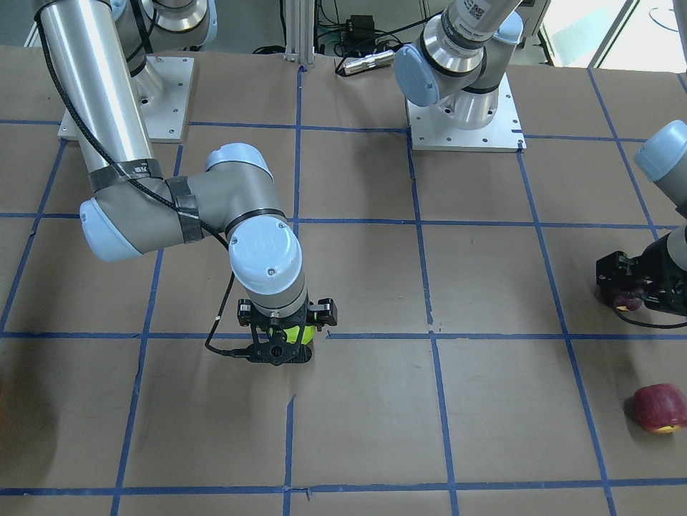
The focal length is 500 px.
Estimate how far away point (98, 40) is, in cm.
54.1
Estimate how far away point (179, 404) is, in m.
0.79
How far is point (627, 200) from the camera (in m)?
1.04
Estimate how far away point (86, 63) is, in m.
0.54
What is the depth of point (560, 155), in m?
1.09
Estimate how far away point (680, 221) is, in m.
1.01
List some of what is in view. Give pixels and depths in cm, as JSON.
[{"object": "aluminium frame post", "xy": [300, 15], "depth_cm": 108.6}, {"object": "bright red apple", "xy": [662, 408], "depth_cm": 75.5}, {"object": "silver flashlight", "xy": [368, 61], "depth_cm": 118.2}]
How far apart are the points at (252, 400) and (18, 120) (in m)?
0.81
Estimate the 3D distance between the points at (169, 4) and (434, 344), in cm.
73.0
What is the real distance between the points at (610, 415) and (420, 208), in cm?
49.0
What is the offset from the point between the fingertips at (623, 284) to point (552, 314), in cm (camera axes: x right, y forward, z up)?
-12.1, 1.5, -5.6
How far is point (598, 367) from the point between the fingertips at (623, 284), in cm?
15.7
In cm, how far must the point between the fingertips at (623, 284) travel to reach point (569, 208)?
20.4
